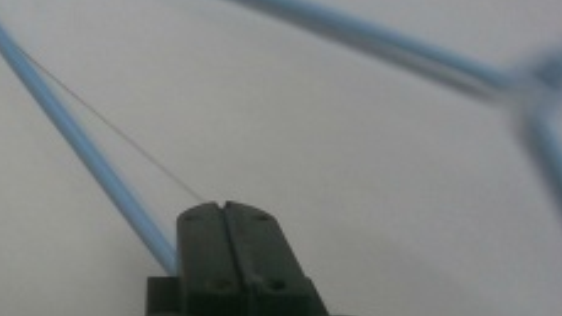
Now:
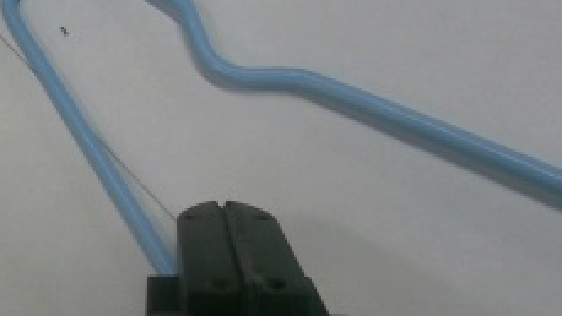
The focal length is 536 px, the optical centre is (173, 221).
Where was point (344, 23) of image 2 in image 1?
out of view
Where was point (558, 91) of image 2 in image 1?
out of view
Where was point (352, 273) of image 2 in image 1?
[152, 83]
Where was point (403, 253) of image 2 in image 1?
[185, 68]
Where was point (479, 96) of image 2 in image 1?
out of view
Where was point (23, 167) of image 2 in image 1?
out of view
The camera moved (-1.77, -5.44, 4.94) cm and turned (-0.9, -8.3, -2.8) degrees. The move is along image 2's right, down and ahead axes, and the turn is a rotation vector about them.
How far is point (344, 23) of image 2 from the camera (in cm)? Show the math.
In image 1: out of view, so can't triangulate
Depth ≈ 12.7 cm
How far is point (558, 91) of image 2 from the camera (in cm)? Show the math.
In image 1: out of view, so can't triangulate
Depth ≈ 11.1 cm
